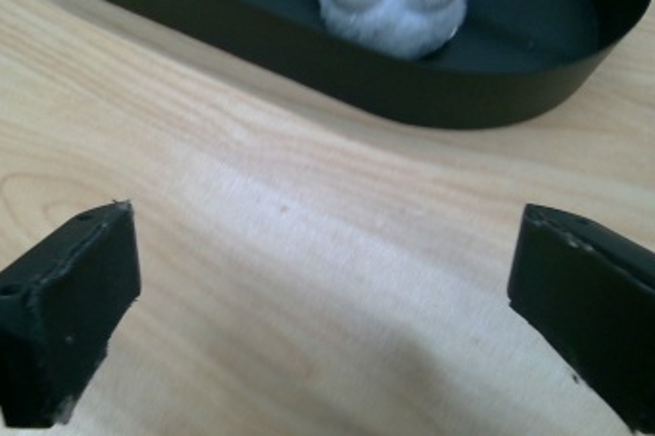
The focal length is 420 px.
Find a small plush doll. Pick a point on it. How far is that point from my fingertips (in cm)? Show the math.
Where the fingertips would meet: at (320, 229), depth ≈ 11.2 cm
Small plush doll: at (396, 14), depth ≈ 15.7 cm
Ahead = object depth − fingertip depth = 15.7 − 11.2 = 4.5 cm
Right of the fingertips ≈ 3.3 cm
Down from the fingertips ≈ -7.9 cm
Straight-line distance = √(ahead² + right² + down²) = √(4.5² + 3.3² + (-7.9)²) = 9.7 cm
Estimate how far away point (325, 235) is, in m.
0.138
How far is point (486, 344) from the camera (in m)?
0.122
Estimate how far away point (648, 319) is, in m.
0.061
